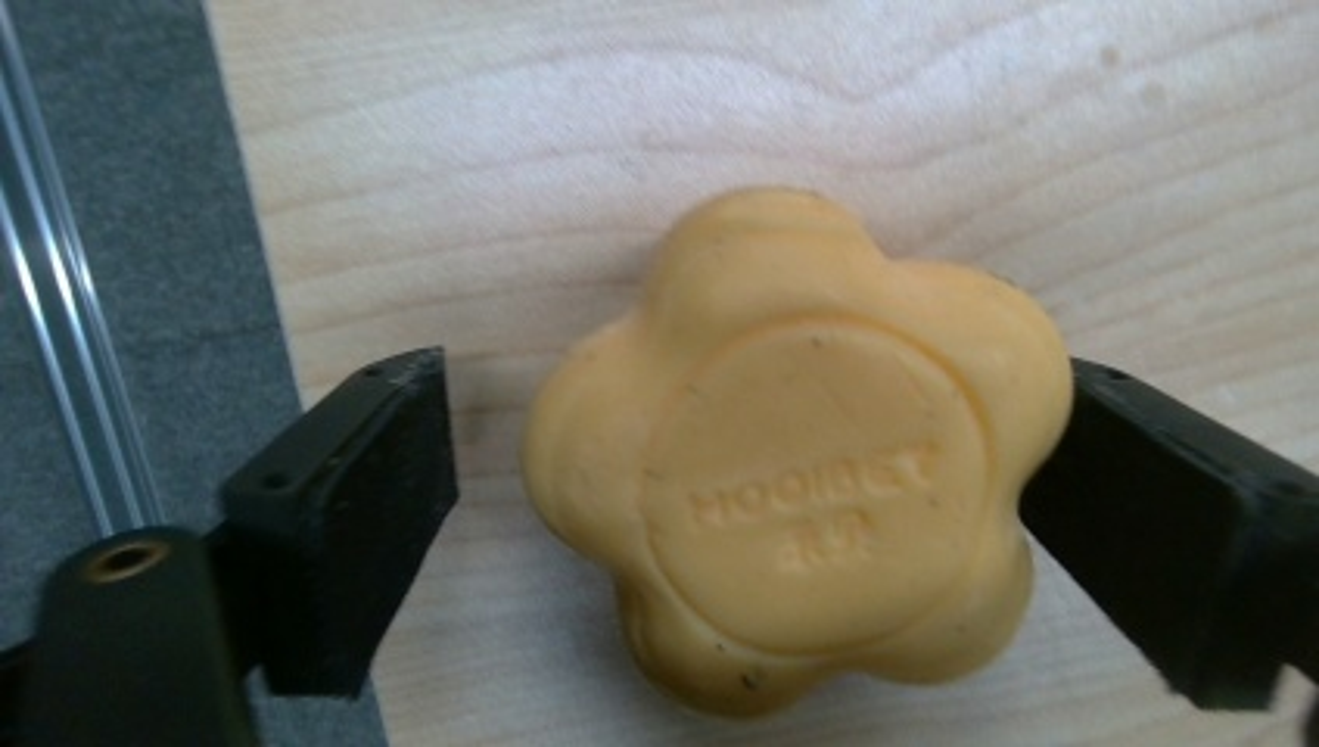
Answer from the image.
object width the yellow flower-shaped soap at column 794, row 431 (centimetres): 5.5
